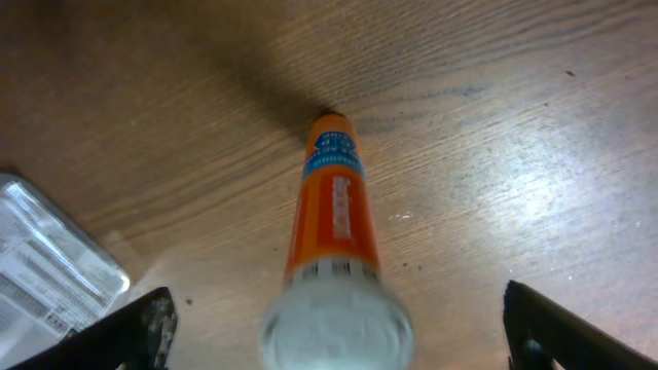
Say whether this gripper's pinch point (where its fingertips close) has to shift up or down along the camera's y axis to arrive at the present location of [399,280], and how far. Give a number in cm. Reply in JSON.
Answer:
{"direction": "down", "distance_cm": 3.5}

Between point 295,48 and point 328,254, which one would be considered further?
point 295,48

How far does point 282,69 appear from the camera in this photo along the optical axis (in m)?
0.176

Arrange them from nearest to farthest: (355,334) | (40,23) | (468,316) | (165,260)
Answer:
(355,334)
(40,23)
(165,260)
(468,316)

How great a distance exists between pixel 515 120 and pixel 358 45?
0.099 meters

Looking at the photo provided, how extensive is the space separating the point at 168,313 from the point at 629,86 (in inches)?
9.52

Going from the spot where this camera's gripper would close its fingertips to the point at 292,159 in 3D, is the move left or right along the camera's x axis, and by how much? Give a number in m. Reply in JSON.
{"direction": "left", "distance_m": 0.020}

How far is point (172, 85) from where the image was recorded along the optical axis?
0.180m

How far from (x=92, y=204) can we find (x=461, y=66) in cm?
23.9

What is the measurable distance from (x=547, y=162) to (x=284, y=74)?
0.163 m

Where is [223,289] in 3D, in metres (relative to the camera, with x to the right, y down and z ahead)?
(-0.076, 0.079, 0.248)

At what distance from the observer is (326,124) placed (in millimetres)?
173

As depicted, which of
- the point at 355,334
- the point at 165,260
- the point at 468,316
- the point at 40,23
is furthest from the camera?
the point at 468,316

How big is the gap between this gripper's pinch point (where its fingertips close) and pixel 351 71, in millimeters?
126

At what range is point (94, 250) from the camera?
0.209 metres

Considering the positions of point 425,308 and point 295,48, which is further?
point 425,308

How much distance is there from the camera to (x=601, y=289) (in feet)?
0.804

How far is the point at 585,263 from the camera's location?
23.4 centimetres

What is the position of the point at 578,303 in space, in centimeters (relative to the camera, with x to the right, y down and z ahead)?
(19.2, 9.1, 25.2)

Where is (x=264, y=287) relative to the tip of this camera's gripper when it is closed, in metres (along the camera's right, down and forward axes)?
(-0.045, 0.042, 0.152)

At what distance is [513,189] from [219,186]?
0.184 m

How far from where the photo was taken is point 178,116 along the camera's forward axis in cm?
18.8

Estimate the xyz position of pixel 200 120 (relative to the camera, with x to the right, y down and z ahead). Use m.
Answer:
(-0.071, -0.036, 0.189)

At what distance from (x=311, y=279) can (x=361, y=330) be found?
1.6 cm

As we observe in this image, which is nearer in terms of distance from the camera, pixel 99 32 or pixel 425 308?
pixel 99 32

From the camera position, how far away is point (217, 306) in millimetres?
257

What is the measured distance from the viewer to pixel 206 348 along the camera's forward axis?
281 millimetres
